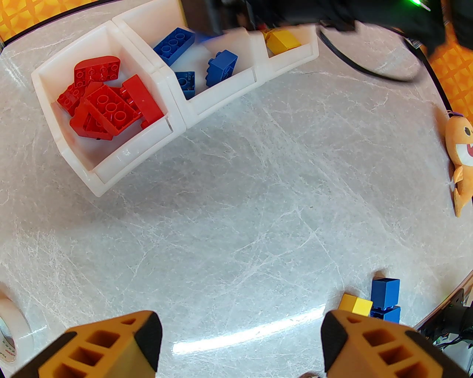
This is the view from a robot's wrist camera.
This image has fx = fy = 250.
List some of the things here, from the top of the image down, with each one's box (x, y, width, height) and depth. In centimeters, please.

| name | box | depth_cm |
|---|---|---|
| white plastic bin | [113, 0, 205, 127] | 25.4 |
| white plastic bin | [32, 21, 154, 175] | 21.5 |
| blue toy brick | [153, 28, 42, 38] | 27.9 |
| yellow toy brick | [265, 30, 36, 25] | 31.0 |
| blue toy brick | [205, 50, 33, 37] | 25.6 |
| red toy brick | [74, 56, 46, 31] | 24.5 |
| blue toy brick | [176, 72, 19, 28] | 27.1 |
| red toy brick | [120, 75, 44, 54] | 22.8 |
| red toy brick | [69, 82, 44, 58] | 23.0 |
| red toy brick | [57, 83, 28, 33] | 23.8 |
| red toy brick | [84, 85, 57, 51] | 22.8 |
| blue toy brick | [371, 278, 29, 32] | 27.0 |
| yellow toy brick | [338, 293, 35, 23] | 25.9 |
| blue toy brick | [370, 306, 31, 17] | 26.7 |

